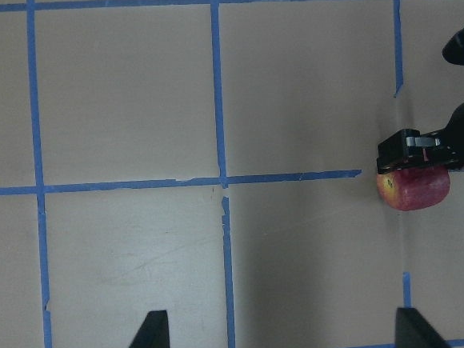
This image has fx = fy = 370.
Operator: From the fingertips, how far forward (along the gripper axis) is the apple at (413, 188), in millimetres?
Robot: 281 mm
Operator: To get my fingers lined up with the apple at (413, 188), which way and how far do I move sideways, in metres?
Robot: 0.176 m right
